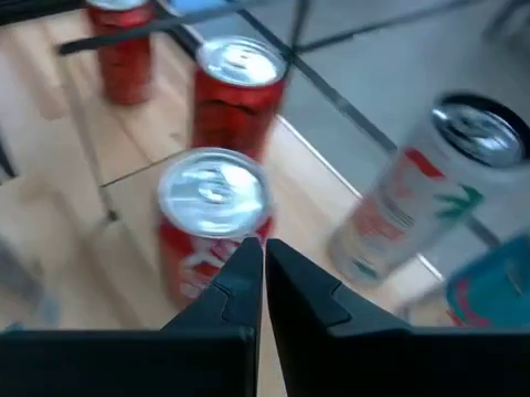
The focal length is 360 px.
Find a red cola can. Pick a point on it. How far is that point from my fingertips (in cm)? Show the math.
Where the fingertips would meet: pixel (271, 257), depth: about 10.9 cm
Red cola can: pixel (240, 75), depth: about 23.3 cm
Ahead = object depth - fingertip depth = 23.3 - 10.9 = 12.4 cm
Right of the fingertips: about -0.8 cm
Down from the fingertips: about -9.7 cm
Straight-line distance = sqrt(ahead^2 + right^2 + down^2) = sqrt(12.4^2 + (-0.8)^2 + (-9.7)^2) = 15.8 cm
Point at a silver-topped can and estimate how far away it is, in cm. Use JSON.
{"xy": [465, 156], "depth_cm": 17.1}
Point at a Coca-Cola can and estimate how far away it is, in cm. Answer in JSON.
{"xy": [119, 83], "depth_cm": 39.9}
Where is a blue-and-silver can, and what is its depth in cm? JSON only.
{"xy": [521, 287], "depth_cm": 17.6}
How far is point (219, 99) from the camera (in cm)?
23.3
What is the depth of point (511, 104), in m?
2.003
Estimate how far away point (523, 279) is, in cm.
17.4
